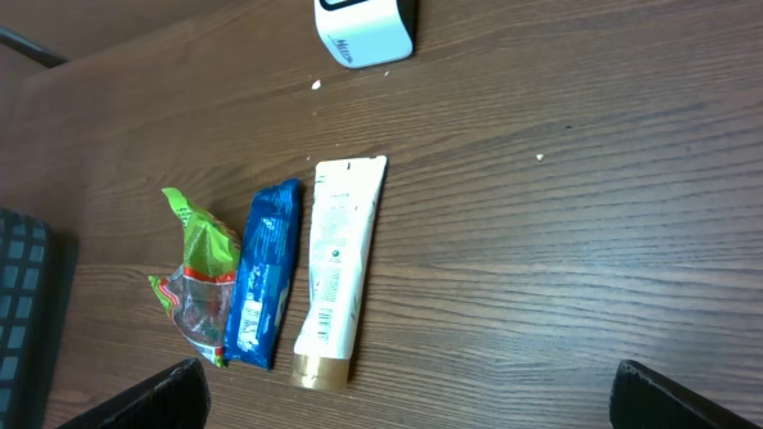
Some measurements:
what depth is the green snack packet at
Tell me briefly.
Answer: I'd say 0.398m.
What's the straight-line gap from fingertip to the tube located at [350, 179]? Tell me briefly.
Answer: Roughly 0.322m.
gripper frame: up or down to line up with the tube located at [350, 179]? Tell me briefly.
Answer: Move the gripper down.
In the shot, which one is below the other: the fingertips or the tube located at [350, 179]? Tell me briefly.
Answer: The fingertips appear below the tube located at [350, 179] in the shot.
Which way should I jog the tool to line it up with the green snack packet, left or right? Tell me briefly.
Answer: Left, as far as I can tell.
